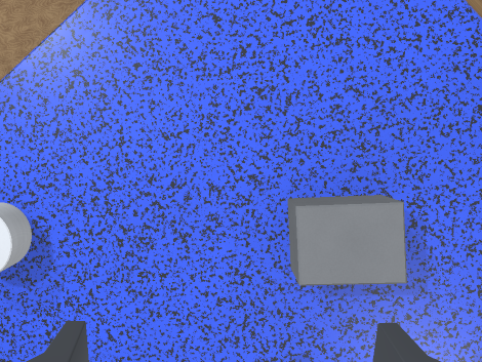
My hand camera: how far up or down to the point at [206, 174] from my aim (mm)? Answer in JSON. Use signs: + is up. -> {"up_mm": 15}
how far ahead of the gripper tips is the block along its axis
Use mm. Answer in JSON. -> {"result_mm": 74}
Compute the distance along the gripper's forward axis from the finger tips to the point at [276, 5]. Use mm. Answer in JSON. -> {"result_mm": 134}
